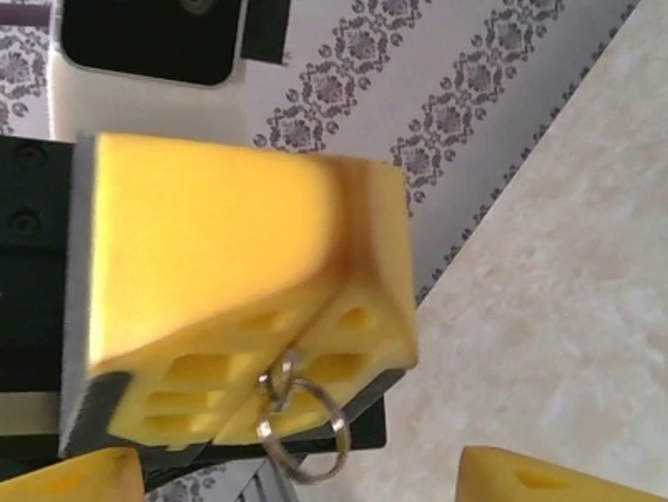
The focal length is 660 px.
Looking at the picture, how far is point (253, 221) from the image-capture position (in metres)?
0.08

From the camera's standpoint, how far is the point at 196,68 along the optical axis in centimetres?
15.3

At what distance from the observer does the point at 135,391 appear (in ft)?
0.29

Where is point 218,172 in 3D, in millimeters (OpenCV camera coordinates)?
(-15, -10, 81)

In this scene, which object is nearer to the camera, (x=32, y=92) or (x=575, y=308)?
(x=575, y=308)

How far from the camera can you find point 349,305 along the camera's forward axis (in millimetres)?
81

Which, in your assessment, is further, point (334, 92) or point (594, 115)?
point (334, 92)

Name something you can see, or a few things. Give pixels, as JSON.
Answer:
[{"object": "silver ring", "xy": [308, 421]}]

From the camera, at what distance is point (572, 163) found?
0.64 m

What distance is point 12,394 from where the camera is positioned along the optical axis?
13.3 cm

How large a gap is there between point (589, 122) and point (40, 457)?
0.63m

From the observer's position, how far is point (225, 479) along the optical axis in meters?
0.77

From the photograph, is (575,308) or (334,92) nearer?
(575,308)

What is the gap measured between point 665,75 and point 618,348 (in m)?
0.28

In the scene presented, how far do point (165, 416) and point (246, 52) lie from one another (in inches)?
3.73

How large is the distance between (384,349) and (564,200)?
0.56 meters

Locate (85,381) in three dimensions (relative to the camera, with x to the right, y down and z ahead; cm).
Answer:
(-3.2, 1.7, 8.2)

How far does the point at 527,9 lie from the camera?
754 millimetres
